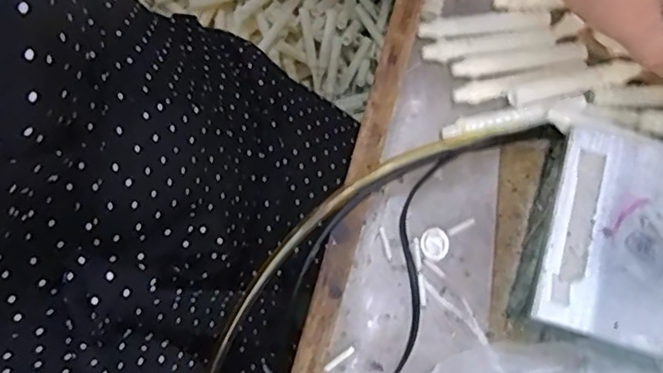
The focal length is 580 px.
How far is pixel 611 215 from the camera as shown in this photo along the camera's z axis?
1.126 feet

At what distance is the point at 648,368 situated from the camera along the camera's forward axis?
1.078 ft

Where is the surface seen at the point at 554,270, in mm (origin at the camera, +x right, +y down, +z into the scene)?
(129, 48, 336)

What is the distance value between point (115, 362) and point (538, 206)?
0.283 m

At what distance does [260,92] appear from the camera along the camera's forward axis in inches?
18.61

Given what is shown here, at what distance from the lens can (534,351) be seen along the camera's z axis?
1.134 ft

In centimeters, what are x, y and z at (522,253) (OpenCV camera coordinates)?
(12.6, 4.4, 38.4)

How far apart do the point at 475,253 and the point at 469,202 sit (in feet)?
0.113

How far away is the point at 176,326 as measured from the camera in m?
0.368

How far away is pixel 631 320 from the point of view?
32.6 centimetres

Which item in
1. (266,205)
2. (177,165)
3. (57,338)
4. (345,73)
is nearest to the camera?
(57,338)

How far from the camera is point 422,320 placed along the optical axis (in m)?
0.375

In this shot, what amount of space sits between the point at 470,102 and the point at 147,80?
0.212m

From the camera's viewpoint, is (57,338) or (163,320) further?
(163,320)

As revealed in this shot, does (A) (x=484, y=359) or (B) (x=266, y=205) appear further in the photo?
(B) (x=266, y=205)

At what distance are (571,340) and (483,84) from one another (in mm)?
174

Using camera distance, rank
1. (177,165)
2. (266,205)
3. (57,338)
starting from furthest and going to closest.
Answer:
(266,205), (177,165), (57,338)

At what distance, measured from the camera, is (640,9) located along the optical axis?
0.970 ft

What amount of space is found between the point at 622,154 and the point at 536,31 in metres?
0.112

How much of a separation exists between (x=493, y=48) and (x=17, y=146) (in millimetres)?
315

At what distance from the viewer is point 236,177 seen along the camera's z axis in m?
0.413

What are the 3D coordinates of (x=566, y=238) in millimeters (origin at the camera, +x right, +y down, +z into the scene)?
(137, 30, 340)
